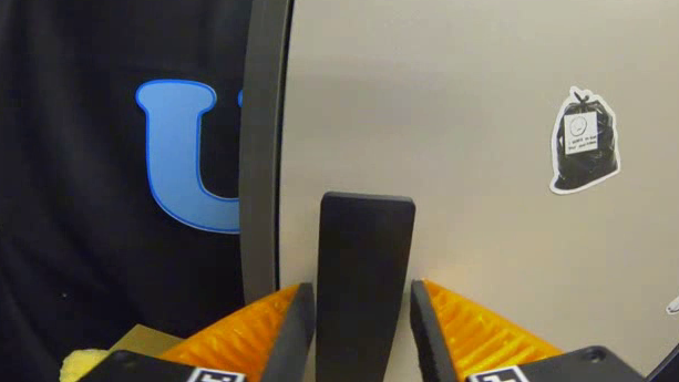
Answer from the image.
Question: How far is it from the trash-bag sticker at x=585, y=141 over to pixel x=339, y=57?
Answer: My estimate is 114 mm.

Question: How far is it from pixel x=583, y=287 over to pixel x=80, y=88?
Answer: My estimate is 778 mm.

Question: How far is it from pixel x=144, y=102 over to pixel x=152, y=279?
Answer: My estimate is 401 mm.

